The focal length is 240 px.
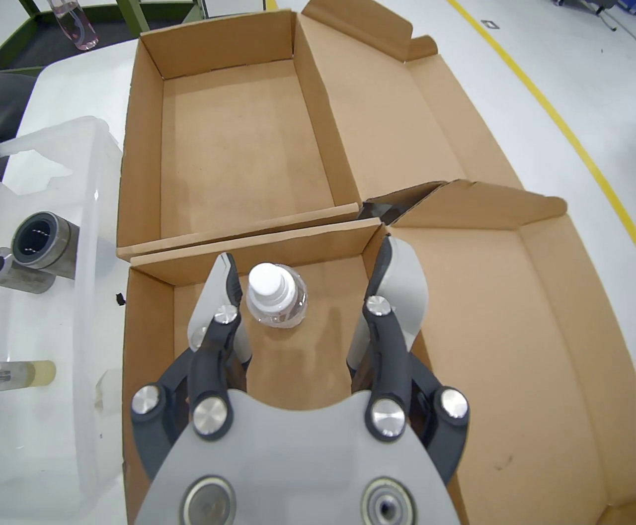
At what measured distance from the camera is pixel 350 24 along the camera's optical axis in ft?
1.077

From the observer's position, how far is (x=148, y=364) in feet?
0.620

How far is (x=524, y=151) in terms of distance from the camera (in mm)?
1110

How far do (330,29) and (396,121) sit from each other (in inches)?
7.02

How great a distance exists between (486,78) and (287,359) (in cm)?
187.8

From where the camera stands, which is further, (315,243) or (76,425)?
(315,243)

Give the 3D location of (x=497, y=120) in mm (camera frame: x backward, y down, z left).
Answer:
(-1173, -697, -985)

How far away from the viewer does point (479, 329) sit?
19.2 cm

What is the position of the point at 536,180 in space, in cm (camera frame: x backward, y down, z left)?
(-105.3, -34.6, -107.5)

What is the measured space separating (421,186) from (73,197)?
385 millimetres

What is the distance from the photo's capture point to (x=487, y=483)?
5.73 inches

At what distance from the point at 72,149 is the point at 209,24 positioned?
242 mm

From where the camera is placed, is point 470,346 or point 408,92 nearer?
point 470,346

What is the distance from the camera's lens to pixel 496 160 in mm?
316

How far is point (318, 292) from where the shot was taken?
246mm

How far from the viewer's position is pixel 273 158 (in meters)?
0.300
